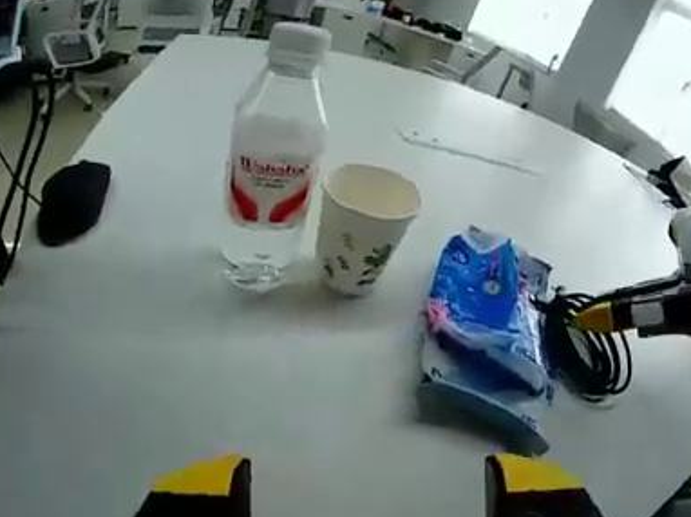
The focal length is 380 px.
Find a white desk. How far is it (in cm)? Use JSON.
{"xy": [232, 422], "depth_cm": 19.9}
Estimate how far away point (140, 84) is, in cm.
47.7
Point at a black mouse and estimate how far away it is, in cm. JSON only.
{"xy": [71, 199], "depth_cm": 23.6}
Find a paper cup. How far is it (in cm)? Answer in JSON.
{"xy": [366, 223], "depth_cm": 23.3}
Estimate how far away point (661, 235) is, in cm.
77.2
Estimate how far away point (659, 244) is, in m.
0.70
